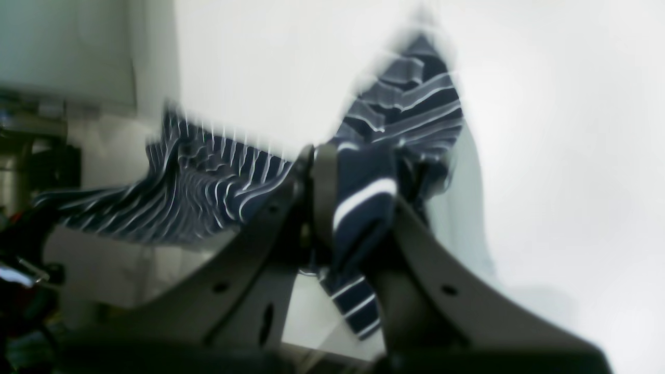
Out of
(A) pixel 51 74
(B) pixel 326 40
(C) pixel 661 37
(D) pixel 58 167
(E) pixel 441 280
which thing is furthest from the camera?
(D) pixel 58 167

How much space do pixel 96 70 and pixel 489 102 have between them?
2.334 ft

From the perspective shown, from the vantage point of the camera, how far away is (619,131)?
0.753ft

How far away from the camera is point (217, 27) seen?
48.4 centimetres

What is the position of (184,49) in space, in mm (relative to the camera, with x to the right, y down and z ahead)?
(-280, -260, 533)

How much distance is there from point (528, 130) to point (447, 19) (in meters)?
0.140

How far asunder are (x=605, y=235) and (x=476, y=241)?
0.326 ft

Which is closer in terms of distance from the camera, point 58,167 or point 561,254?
point 561,254

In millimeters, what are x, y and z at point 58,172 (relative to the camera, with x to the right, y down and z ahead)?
(-791, -44, 811)

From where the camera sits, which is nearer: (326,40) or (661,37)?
(661,37)

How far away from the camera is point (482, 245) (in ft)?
0.931

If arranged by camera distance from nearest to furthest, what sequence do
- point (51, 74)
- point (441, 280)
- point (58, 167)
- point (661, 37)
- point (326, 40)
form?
point (441, 280), point (661, 37), point (326, 40), point (51, 74), point (58, 167)

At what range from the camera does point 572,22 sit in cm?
24.2

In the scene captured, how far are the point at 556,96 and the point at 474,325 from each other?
28.5 cm

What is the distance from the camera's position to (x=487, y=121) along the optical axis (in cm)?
27.9

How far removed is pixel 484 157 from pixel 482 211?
0.053 metres

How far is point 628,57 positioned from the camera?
22.4 centimetres

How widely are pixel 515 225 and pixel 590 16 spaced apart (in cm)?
18.8

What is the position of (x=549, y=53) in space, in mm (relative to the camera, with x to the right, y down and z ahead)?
(193, -119, 251)

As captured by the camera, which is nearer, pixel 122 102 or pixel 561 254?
pixel 561 254

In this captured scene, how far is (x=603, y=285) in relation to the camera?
23.9cm

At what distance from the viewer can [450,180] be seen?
0.979 feet

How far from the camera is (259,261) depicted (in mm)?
66
